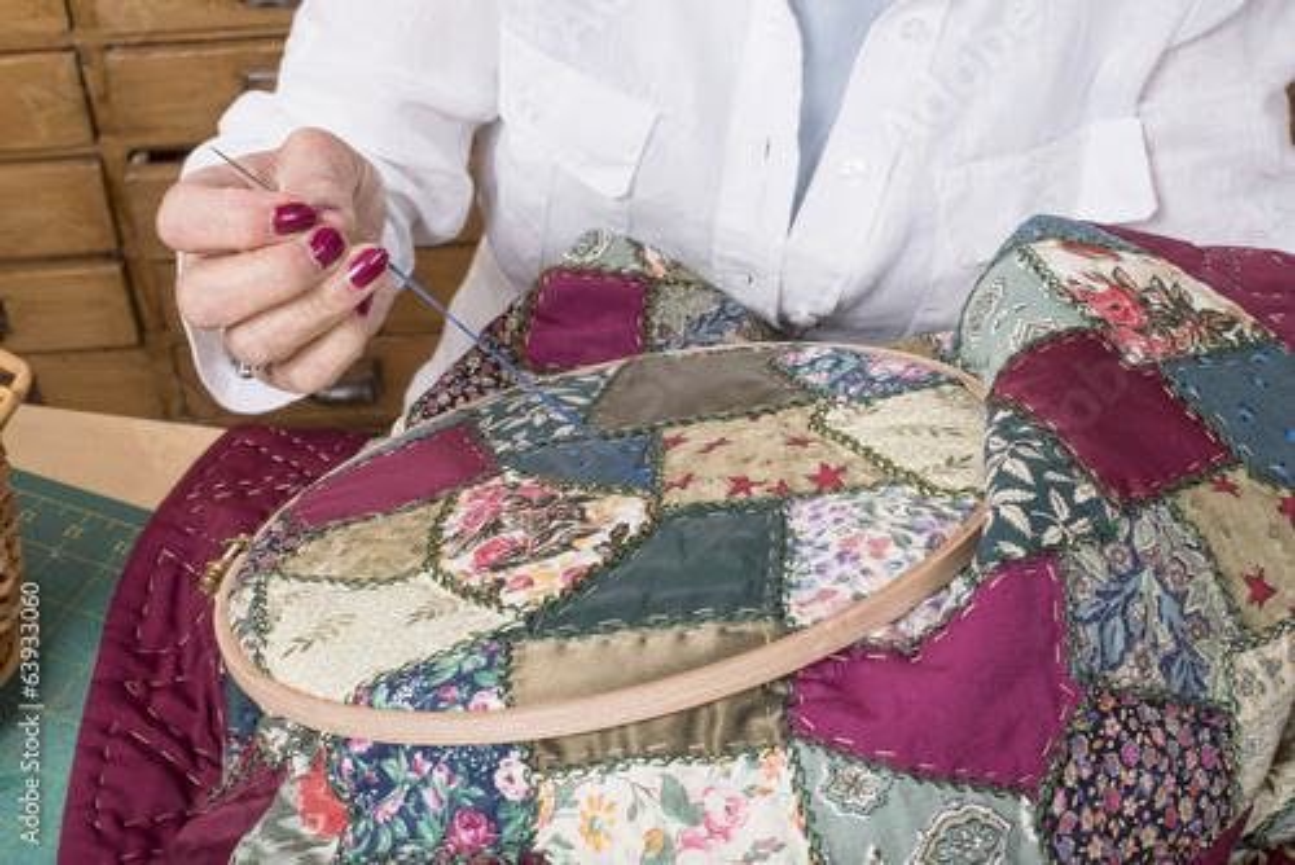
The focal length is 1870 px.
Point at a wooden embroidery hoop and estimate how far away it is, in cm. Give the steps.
Location: (630, 695)
Edges: (262, 705), (972, 555)
Apparent size = √((972 − 262)² + (705 − 555)²) = 726 px
Physical size ≈ 27.5 cm
Distance = focal length × physical size ÷ apparent size = 1870 × 27.5 ÷ 726 = 70.8 cm
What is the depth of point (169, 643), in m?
0.947
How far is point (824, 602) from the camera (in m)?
0.722
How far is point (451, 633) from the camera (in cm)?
73.6
